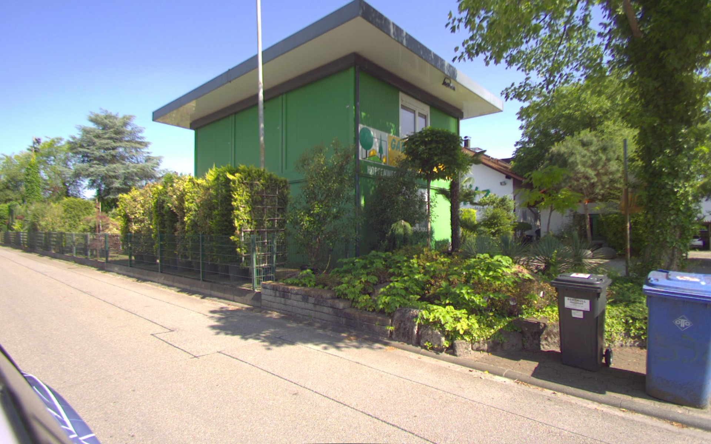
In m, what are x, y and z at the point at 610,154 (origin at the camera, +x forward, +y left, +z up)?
(16.20, -11.42, 2.83)

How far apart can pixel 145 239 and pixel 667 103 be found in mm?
12646

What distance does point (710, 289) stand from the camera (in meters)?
2.95

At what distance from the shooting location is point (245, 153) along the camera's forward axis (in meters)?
13.0

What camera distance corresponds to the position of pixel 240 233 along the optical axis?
7624 millimetres

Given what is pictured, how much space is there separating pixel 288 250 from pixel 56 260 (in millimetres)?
17216

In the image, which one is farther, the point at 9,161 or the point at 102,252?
the point at 9,161

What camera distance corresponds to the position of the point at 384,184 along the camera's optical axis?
9045mm

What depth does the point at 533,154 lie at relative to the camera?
85.5 feet

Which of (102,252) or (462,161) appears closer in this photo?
(462,161)

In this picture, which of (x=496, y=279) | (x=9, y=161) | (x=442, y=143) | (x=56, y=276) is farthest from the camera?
(x=9, y=161)

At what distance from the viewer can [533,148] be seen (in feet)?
87.5

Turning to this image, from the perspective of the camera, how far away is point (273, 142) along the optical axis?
39.0 feet

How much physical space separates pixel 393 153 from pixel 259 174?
14.9 ft

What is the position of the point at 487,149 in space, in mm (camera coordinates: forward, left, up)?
(10430, -3885, 1961)

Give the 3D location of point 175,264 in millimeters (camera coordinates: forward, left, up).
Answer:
(9999, 4724, -1154)

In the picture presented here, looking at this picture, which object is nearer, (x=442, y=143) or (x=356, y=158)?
(x=356, y=158)

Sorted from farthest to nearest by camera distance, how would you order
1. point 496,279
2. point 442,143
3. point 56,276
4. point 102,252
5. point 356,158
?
point 102,252 > point 56,276 > point 442,143 > point 356,158 > point 496,279

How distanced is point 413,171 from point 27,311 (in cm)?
845

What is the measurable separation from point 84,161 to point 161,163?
10.2 m

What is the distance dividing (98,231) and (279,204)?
12.5 metres

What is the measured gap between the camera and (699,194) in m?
5.49

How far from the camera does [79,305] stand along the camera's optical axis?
730cm
